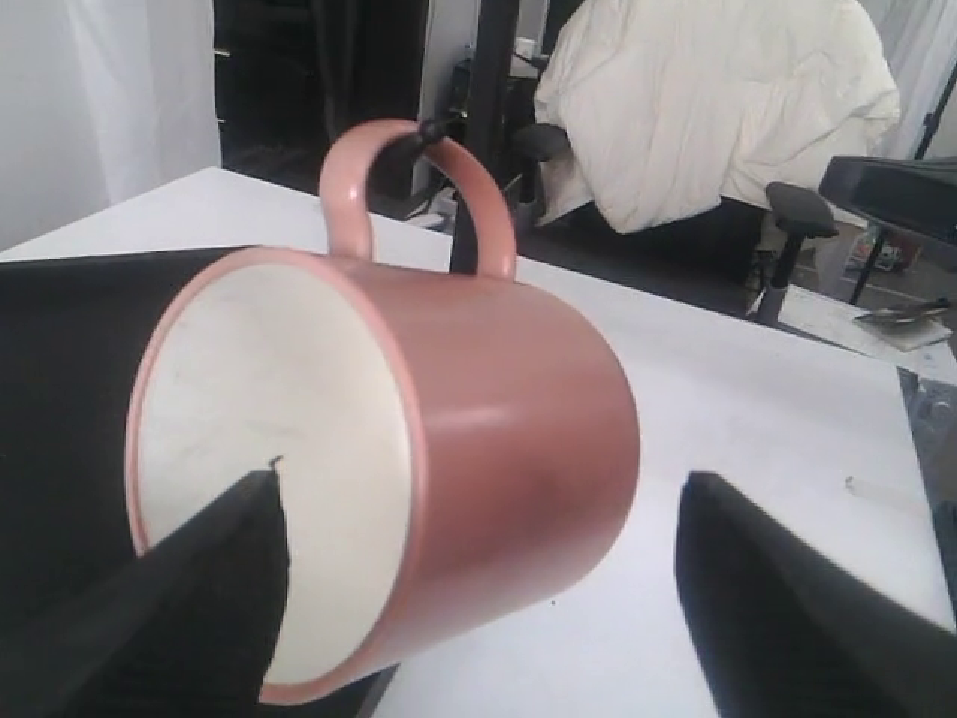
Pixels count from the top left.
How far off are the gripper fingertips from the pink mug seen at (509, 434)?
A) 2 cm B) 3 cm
A)
